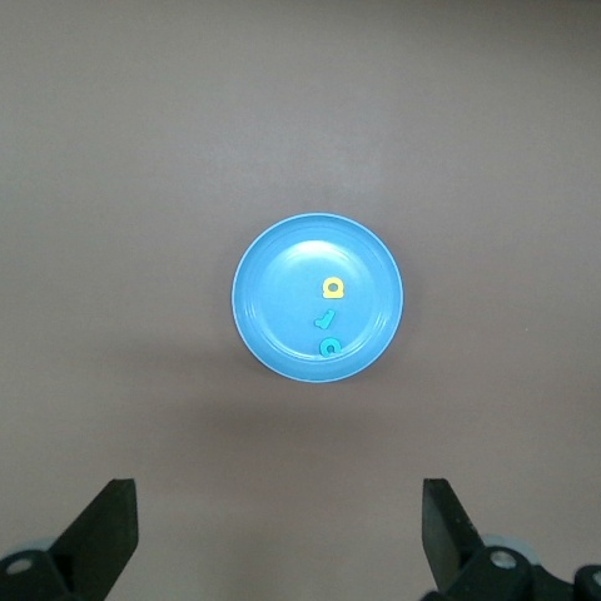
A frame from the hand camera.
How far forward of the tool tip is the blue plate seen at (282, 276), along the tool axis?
About 41.6 centimeters, forward only.
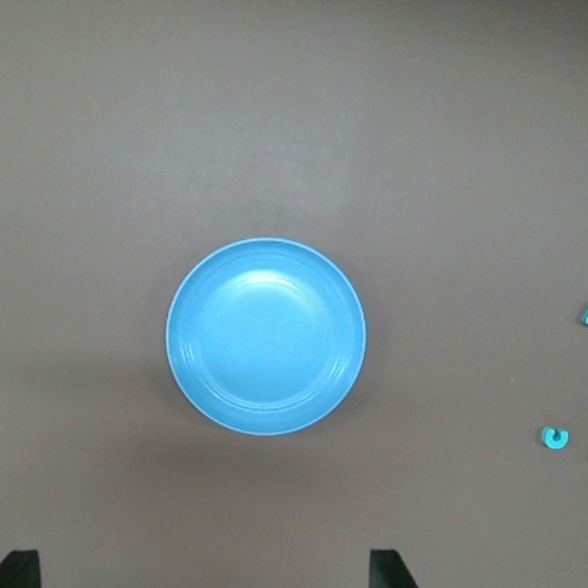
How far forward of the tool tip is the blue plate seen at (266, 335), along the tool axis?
About 41.0 centimeters, forward only.
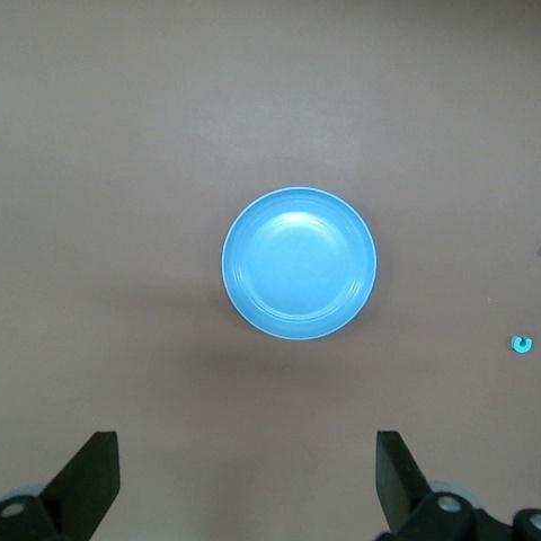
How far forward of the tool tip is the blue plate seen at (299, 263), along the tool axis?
About 41.8 centimeters, forward only.
